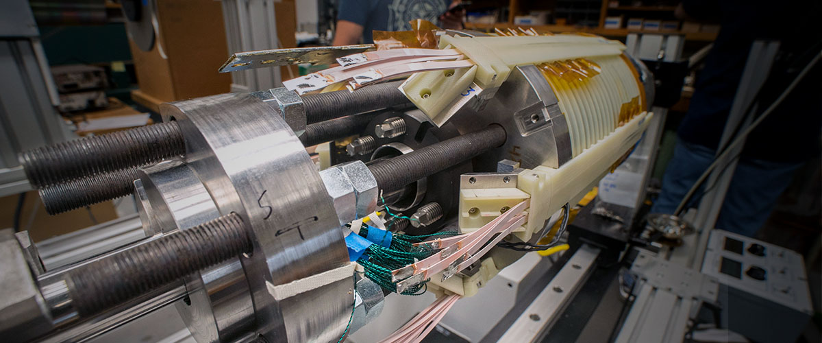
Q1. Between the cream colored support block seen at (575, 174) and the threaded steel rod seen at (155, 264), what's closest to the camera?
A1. the threaded steel rod

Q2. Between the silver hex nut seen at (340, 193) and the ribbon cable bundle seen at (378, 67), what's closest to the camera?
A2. the silver hex nut

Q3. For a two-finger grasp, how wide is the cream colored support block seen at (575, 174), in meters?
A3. 0.035 meters

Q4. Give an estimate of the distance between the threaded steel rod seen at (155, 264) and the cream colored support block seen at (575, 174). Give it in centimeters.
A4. 37.6 centimeters

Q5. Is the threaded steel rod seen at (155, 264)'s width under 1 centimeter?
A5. no

